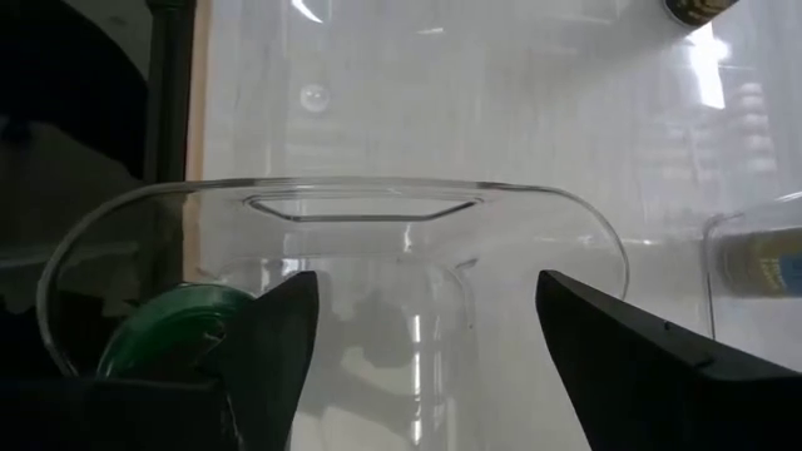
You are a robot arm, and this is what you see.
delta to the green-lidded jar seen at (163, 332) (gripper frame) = 6.5cm left, 0.1cm down and 1.7cm back
